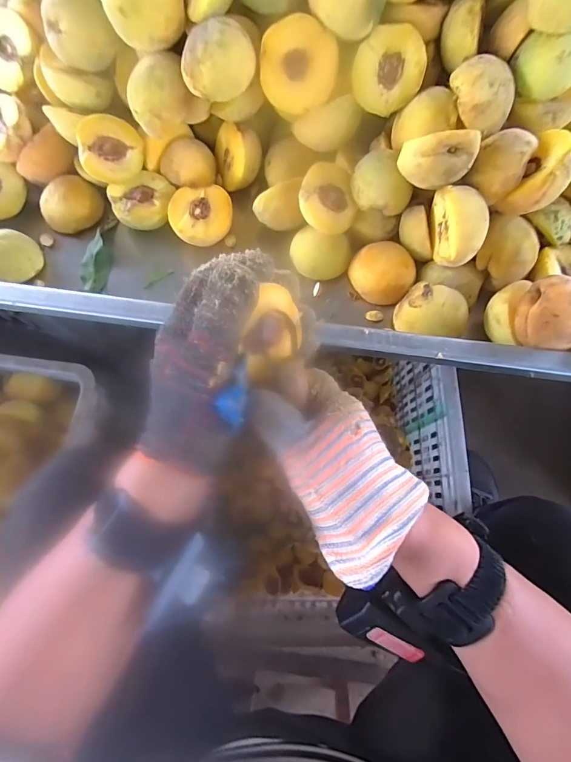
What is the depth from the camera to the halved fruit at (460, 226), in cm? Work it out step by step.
Edge pixels: (459, 185), (459, 266)
Physical size across the view ≈ 7.5 cm
Size in pixels = 266 − 185 = 81 px
Focal length ≈ 390 px
Distance = focal length × physical size ÷ size in pixels = 390 × 7.5 ÷ 81 = 36.1 cm
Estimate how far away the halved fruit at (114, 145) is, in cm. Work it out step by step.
Edge pixels: (109, 114), (109, 184)
Physical size across the view ≈ 7.3 cm
Size in pixels = 184 − 114 = 70 px
Distance = focal length × physical size ÷ size in pixels = 390 × 7.3 ÷ 70 = 40.7 cm
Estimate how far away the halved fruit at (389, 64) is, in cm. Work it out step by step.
Edge pixels: (386, 23), (386, 118)
Physical size across the view ≈ 9.1 cm
Size in pixels = 118 − 23 = 95 px
Distance = focal length × physical size ÷ size in pixels = 390 × 9.1 ÷ 95 = 37.4 cm
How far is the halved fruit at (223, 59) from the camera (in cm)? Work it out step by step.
Edge pixels: (218, 16), (218, 102)
Physical size across the view ≈ 7.7 cm
Size in pixels = 102 − 16 = 86 px
Distance = focal length × physical size ÷ size in pixels = 390 × 7.7 ÷ 86 = 34.9 cm
